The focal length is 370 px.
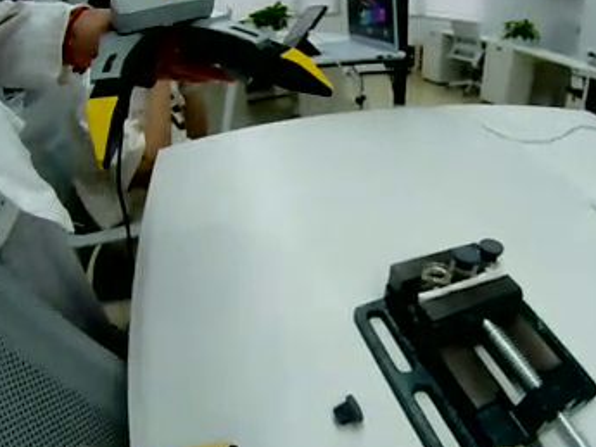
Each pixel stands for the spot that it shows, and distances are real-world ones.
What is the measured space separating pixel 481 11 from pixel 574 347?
552.4cm

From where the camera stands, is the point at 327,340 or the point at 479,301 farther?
the point at 327,340

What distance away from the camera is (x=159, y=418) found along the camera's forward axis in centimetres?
21.1

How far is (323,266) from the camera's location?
1.068ft

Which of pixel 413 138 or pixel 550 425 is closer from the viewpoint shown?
pixel 550 425

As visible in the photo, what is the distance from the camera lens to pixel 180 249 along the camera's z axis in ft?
1.218

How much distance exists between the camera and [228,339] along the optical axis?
266 mm

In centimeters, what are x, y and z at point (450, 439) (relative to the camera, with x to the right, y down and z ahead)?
(8.8, 12.8, 17.7)

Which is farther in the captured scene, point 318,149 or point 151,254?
point 318,149

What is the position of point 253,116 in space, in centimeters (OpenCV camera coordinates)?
(-42.0, -96.5, 319.2)

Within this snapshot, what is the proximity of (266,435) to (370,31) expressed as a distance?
3.106 feet

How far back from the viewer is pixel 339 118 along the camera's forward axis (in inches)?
27.06

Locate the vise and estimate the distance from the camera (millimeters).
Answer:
(477, 346), 206 millimeters

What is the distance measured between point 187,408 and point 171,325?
3.24 inches

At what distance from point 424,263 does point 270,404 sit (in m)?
0.147

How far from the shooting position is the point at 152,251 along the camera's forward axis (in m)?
0.376

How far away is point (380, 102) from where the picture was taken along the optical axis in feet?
11.061

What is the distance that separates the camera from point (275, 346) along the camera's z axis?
25.6 cm
